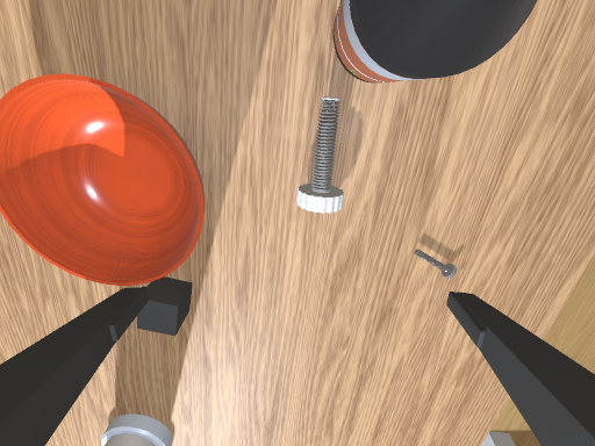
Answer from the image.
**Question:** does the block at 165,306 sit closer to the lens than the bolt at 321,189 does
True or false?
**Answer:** false

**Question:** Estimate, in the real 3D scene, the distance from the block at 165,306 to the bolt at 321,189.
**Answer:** 0.181 m

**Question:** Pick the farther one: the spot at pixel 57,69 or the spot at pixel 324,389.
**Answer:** the spot at pixel 324,389

